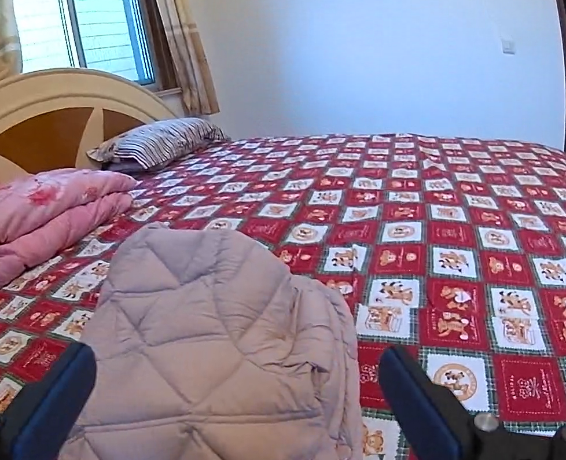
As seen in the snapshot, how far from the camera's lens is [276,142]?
1.563 m

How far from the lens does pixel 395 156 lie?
3.795 ft

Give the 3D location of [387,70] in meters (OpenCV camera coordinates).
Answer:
(0.692, -1.010, 2.046)

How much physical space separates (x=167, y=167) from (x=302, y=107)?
123.0cm

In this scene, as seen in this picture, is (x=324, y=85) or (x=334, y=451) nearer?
(x=334, y=451)

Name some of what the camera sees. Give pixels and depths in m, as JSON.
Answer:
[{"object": "bedspread", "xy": [504, 257], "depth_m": 0.530}]

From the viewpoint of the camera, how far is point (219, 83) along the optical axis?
2.336m

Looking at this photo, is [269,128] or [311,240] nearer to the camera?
[311,240]

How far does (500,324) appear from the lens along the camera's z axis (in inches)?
15.64

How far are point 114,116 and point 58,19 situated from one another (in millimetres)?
625

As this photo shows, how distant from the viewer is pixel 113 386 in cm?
25.5

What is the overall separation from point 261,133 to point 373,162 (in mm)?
1475

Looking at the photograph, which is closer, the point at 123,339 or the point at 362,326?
the point at 123,339

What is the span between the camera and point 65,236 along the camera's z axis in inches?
30.00

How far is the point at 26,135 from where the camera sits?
3.468 ft

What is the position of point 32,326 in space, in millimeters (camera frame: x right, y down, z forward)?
(-415, 161, 471)

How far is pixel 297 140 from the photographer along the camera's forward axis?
60.05 inches

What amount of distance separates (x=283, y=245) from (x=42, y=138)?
3.629ft
